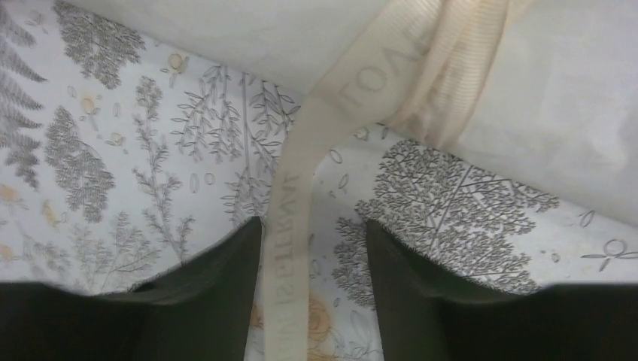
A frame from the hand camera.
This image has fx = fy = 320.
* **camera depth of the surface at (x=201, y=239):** 0.189m.
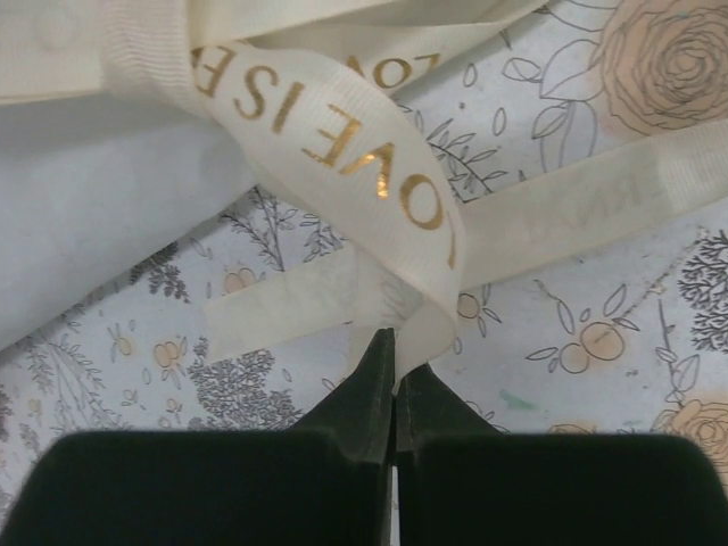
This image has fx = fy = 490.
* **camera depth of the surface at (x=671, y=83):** 0.115m.
